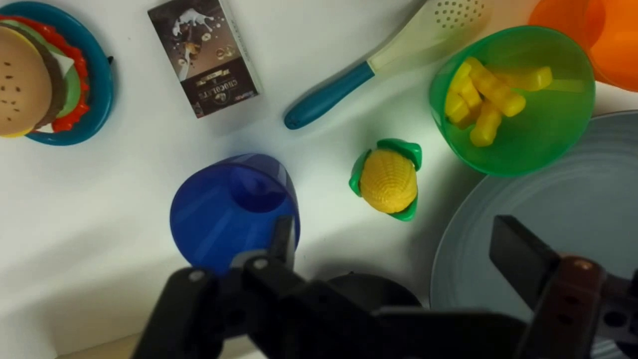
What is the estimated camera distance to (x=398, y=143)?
0.231 m

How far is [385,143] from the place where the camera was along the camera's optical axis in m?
0.248

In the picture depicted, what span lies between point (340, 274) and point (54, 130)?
0.242 meters

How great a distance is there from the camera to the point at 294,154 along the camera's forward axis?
28.3 cm

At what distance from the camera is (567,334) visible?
0.079 meters

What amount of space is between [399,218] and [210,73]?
0.160 meters

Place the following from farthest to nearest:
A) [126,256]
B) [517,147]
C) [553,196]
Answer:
1. [126,256]
2. [553,196]
3. [517,147]

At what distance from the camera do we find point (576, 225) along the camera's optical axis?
0.957 feet

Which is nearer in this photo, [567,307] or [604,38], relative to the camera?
[567,307]

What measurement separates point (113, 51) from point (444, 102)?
0.230 meters

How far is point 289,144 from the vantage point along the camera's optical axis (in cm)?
28.1

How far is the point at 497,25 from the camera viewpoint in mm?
251

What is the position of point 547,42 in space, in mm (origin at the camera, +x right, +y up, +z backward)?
(117, 71, -188)

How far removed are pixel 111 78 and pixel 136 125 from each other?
3.7 cm

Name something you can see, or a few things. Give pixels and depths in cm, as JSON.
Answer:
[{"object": "corn", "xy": [389, 180], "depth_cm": 21.4}, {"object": "plate", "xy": [473, 245], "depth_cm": 29.6}, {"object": "brown box", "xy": [205, 60], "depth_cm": 24.4}, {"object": "green cup", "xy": [558, 124], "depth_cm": 20.4}, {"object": "blue cup", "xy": [224, 214], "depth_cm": 27.6}, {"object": "spoon", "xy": [329, 94], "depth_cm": 25.8}]

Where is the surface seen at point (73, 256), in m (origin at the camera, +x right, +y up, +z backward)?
(-0.213, -0.066, -0.315)

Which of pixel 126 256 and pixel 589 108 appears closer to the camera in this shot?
pixel 589 108

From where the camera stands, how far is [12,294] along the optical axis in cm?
32.9
